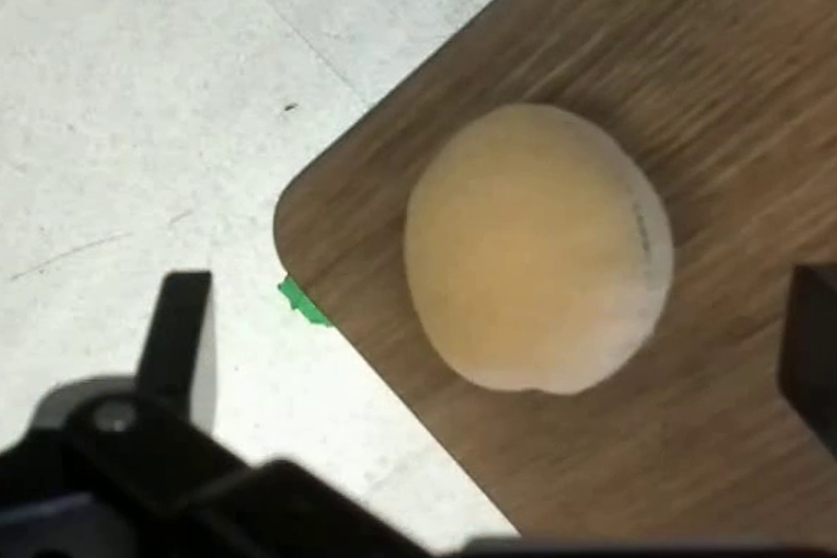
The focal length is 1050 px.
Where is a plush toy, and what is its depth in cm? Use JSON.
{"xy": [537, 248], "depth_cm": 17.8}
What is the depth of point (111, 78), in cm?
106.4
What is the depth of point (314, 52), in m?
0.992
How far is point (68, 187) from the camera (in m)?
1.113
